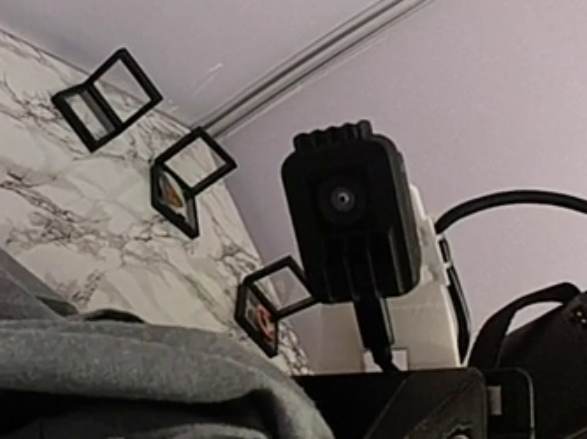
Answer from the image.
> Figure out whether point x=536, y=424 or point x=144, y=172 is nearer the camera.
Point x=536, y=424
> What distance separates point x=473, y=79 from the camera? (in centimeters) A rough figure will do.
79 cm
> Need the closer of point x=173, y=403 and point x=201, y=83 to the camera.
Point x=173, y=403
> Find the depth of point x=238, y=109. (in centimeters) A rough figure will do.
90 cm
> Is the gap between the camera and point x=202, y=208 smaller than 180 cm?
Yes
